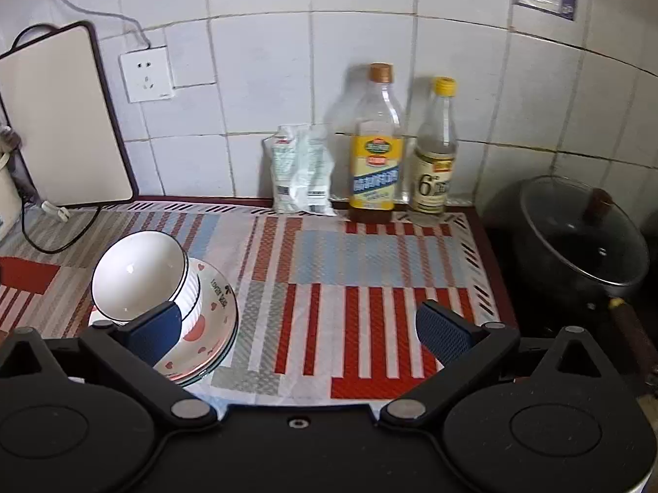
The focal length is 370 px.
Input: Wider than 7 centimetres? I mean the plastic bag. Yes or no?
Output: yes
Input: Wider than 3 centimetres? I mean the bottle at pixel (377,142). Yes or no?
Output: yes
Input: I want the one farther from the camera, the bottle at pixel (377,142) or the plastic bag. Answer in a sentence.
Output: Ranking the bottle at pixel (377,142) and the plastic bag by depth, the farther comes out as the plastic bag.
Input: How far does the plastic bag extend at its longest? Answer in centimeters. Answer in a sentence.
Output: Taking its longest dimension, the plastic bag measures about 13.9 centimetres.
